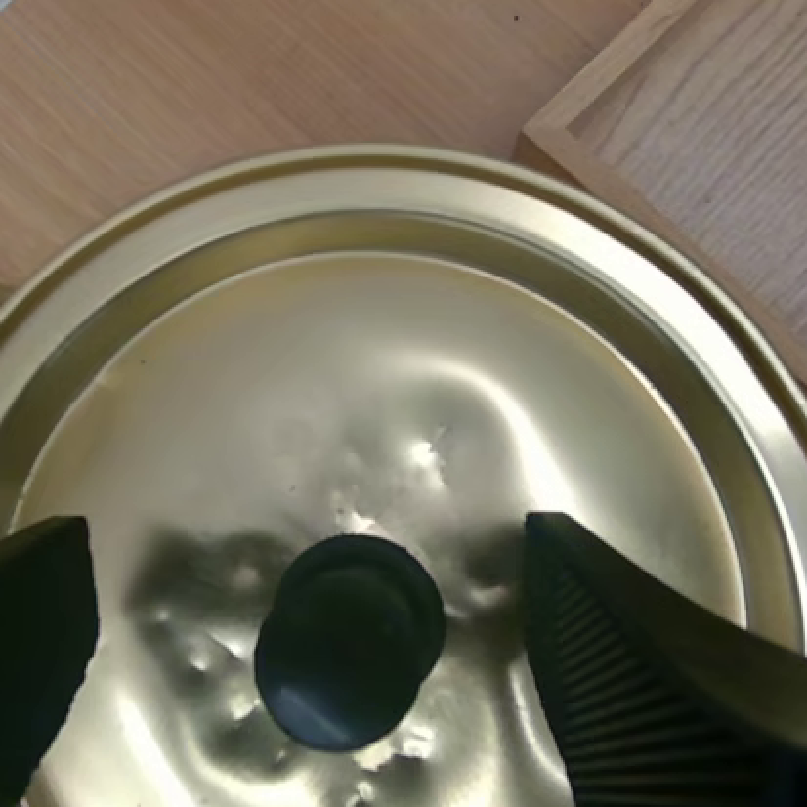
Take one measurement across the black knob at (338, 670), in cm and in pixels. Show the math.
True size ≈ 3.4 cm
Endpoints: (307, 745), (392, 541)
Apparent size = √((392 - 307)² + (745 - 541)²) = 221 px
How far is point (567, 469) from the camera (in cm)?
13.2
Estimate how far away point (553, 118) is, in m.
0.19
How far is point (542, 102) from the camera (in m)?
0.22
